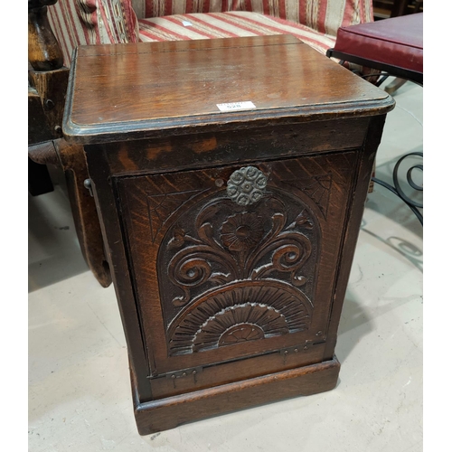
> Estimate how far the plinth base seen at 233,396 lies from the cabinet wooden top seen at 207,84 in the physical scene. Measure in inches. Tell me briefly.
roughly 18.9 in
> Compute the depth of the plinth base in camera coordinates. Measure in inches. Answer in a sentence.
It's about 39.9 in away.
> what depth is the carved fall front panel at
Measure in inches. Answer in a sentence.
Its depth is about 34.0 in.
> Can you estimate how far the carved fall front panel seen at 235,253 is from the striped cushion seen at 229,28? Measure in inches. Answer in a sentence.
My estimate is 27.4 in.
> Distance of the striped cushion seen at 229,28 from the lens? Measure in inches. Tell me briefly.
Somewhere near 54.8 in.
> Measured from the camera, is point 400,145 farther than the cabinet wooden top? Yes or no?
Yes
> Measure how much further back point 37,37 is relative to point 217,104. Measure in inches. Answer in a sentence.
Point 37,37 sits 9.2 in further back.
